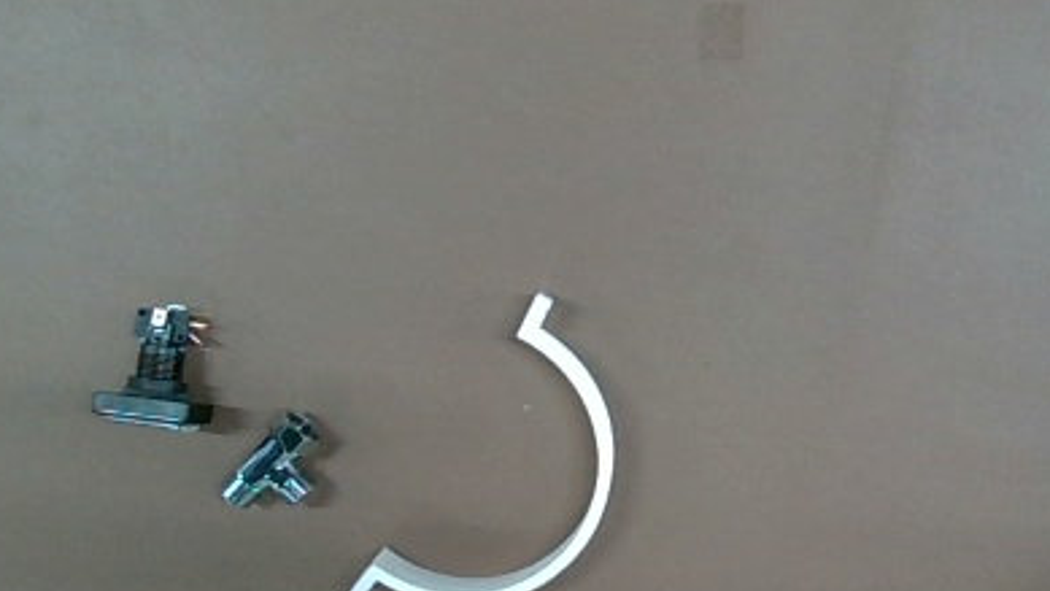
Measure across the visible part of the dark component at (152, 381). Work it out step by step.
Actual size: about 6.2 cm
Edges: (152, 308), (152, 425)
Apparent size = 425 - 308 = 117 px
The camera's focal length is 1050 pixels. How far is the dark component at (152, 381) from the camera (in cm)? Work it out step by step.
Distance = focal length * actual size / apparent size = 1050 * 6.2 / 117 = 55.6 cm
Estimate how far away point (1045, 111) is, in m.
0.556
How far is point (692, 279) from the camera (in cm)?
56.7
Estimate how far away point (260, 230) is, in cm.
56.0
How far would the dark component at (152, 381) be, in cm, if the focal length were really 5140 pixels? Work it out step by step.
Distance = focal length * actual size / apparent size = 5140 * 6.2 / 117 = 272.4 cm
